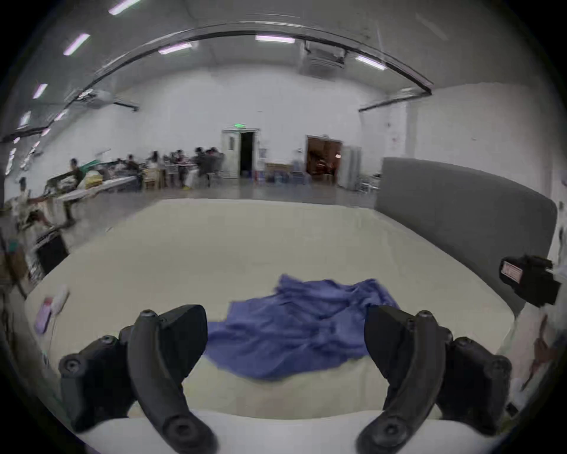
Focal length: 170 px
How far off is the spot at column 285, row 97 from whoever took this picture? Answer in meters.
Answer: About 5.576 meters.
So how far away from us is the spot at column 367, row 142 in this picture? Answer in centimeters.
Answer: About 657.3 centimeters.
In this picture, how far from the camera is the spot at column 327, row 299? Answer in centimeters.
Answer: About 35.5 centimeters.
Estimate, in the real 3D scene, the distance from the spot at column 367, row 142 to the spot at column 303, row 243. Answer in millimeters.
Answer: About 8063 millimeters.
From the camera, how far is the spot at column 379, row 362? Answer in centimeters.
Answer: About 13.6 centimeters.
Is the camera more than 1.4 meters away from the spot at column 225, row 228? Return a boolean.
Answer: False
